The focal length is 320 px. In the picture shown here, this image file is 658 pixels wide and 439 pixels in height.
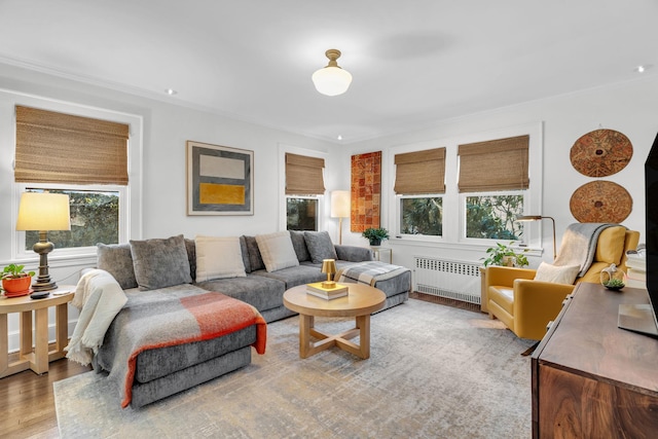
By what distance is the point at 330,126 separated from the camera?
470 cm

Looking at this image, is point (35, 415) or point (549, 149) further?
point (549, 149)

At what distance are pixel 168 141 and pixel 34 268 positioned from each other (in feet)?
5.63

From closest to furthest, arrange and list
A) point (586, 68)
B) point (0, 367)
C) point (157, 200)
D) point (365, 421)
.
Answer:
1. point (365, 421)
2. point (0, 367)
3. point (586, 68)
4. point (157, 200)

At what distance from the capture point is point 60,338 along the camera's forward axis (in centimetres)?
255

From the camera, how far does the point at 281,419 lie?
180 cm

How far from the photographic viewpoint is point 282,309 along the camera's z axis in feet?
11.2

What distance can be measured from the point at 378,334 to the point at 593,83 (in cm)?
323

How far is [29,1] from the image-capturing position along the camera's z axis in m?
1.92

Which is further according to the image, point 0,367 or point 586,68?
point 586,68

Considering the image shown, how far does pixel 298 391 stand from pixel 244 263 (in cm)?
201

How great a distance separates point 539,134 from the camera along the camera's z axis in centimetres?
355

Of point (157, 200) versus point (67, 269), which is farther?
point (157, 200)

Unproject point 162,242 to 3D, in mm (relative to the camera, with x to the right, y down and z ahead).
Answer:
(-1647, 224, 3131)

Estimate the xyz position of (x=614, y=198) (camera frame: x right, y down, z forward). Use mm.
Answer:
(2798, -202, 3096)

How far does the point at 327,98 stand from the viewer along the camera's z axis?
3539mm

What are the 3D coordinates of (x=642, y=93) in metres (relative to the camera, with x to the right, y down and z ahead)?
(2.95, -1.19, 2.98)

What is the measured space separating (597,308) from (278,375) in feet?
6.36

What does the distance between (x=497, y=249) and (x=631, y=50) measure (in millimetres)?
2143

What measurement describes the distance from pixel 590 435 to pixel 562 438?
0.22ft

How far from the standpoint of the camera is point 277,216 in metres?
4.68

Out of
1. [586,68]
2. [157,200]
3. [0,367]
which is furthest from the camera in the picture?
[157,200]

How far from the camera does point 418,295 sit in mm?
4453
